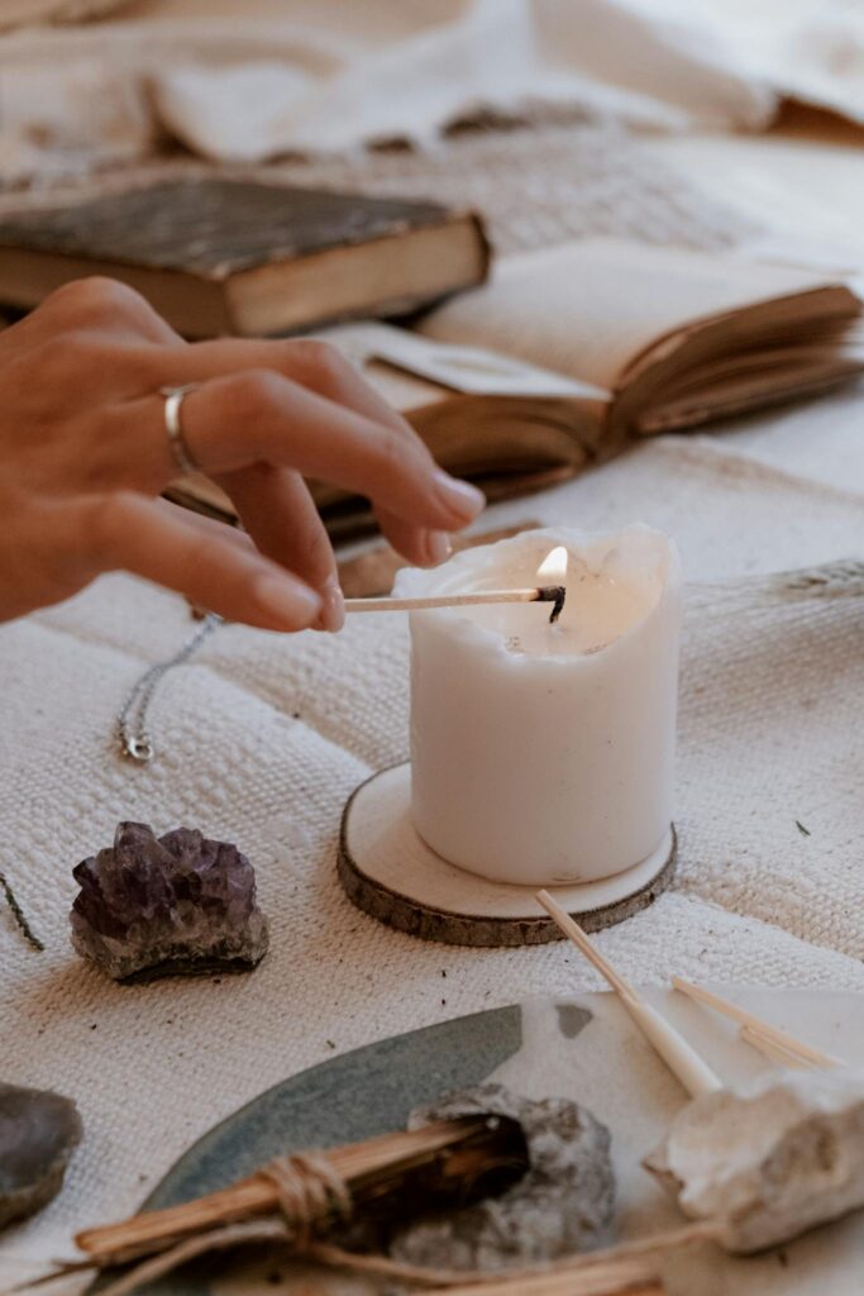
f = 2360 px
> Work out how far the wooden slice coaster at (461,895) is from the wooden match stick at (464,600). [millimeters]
79 mm
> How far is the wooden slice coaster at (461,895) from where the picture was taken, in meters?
0.615 m
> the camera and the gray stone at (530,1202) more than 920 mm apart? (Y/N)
N
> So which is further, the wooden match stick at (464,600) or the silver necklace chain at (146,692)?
the silver necklace chain
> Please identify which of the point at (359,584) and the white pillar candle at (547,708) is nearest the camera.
the white pillar candle at (547,708)
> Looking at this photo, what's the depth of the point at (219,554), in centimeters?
54.6 cm
